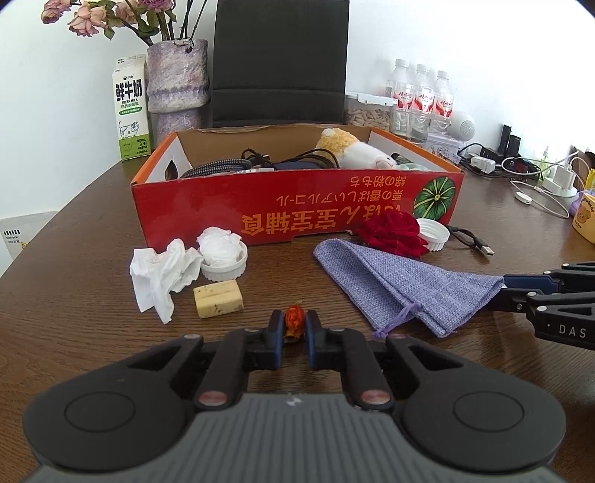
Distance of the milk carton at 131,108 from camera < 0.65 meters? Write 1 for yes and 0 for no.
Answer: 1
Looking at this photo, what's the depth of the red box at 298,201?
Answer: 0.230 meters.
What depth would a depth sensor at the camera report for the small orange dried bud at 294,320?
Answer: 0.145 meters from the camera.
So which is further, the surface at 428,70 or the surface at 414,271?
Answer: That would be the surface at 428,70.
